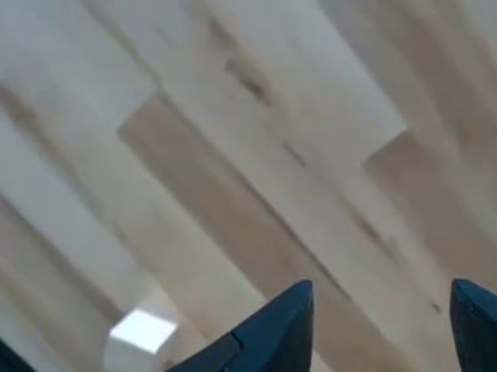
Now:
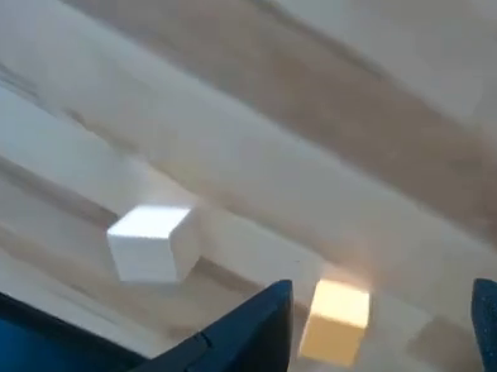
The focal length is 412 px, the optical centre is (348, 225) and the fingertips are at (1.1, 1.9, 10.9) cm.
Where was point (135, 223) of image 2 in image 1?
[133, 328]
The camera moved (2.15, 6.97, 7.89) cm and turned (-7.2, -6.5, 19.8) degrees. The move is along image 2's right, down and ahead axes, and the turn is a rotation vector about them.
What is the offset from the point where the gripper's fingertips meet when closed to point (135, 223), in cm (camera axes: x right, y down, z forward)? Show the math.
In image 1: (133, 328)
Lens distortion: small
With the camera's turn undone = (133, 328) rotated by (7.2, 6.5, -19.8) degrees = (229, 326)
Disparity in y = 326 - 223 = 103 px
Pixels from centre = 326 - 225 = 101 px
Depth = (focal length * move down - pixels from centre * move ahead) / disparity = (412 * 6.97 - 101 * 7.89) / 103 = (2871.64 - 796.89) / 103 = 2074.75 / 103 = 20.1 cm
Right of the camera = (x - centre x) * depth / focal length = (135 - 348) * 20.1 / 412 = -10.4 cm
Down from the camera = (y - centre y) * depth / focal length = (223 - 225) * 20.1 / 412 = -0.1 cm
Offset = (right, down, depth) - fingertips = (-10.4, -0.1, 20.1) - (1.1, 1.9, 10.9) = (-11.5, -2.0, 9.2) cm
Between the fingers? no
